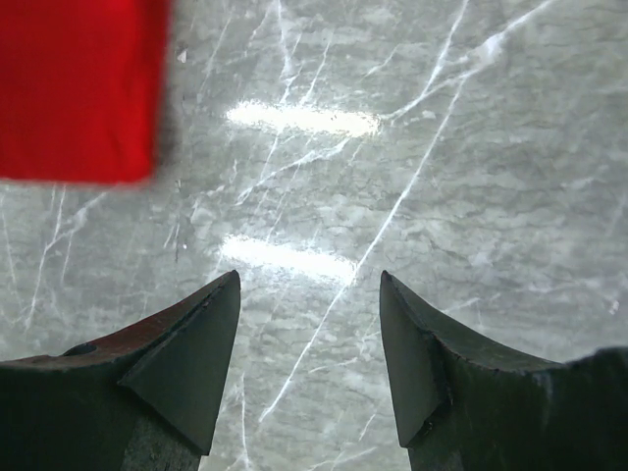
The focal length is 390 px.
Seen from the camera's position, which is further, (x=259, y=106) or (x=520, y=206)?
(x=259, y=106)

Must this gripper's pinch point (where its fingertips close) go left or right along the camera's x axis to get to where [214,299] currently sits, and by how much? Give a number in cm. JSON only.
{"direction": "left", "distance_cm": 2.6}

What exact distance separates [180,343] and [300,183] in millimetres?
223

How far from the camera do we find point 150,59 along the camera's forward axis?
1.021 ft

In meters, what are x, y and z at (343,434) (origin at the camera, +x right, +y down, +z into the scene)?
(0.019, 0.172, 0.329)

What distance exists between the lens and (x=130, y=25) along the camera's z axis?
30.4 cm

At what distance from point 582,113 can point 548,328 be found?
143 mm

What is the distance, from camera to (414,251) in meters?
0.28

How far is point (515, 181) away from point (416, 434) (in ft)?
0.70

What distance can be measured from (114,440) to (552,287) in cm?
27.3

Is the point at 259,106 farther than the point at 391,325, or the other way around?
the point at 259,106

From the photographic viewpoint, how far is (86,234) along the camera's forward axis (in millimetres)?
378

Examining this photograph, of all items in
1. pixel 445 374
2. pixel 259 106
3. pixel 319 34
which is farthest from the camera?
pixel 259 106

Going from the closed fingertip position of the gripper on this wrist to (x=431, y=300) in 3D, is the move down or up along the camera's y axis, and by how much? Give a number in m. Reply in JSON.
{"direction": "down", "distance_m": 0.031}

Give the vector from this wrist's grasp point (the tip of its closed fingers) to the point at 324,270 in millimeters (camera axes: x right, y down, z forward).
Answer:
(7, 11, 158)

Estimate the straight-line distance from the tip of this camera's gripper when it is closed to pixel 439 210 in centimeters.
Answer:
15.6

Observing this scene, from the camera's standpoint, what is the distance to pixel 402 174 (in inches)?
10.87

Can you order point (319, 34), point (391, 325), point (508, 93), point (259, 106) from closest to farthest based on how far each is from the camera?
point (391, 325) < point (508, 93) < point (319, 34) < point (259, 106)

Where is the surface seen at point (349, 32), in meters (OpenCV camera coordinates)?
(0.020, -0.141, 0.269)

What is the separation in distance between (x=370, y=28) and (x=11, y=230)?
419 millimetres

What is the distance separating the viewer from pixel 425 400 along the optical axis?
0.08 metres

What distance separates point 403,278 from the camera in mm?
289

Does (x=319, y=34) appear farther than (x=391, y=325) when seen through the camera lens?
Yes

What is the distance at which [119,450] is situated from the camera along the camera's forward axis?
67mm

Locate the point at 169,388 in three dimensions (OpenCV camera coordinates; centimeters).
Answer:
(-3.2, 3.3, 8.1)

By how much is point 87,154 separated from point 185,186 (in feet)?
0.30

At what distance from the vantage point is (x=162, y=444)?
0.08 metres
